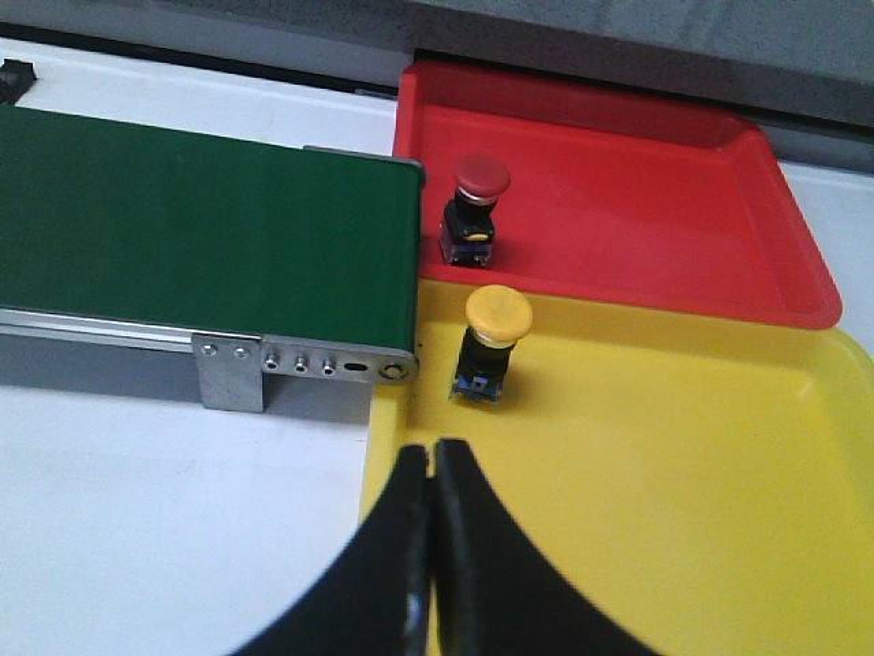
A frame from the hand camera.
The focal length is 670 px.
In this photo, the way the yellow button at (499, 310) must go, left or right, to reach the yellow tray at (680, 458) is right.
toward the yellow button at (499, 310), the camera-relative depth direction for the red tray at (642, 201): closer
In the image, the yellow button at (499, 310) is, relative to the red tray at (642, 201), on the left.
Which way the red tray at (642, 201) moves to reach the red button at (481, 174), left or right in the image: left.
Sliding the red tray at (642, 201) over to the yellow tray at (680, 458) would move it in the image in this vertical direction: down.
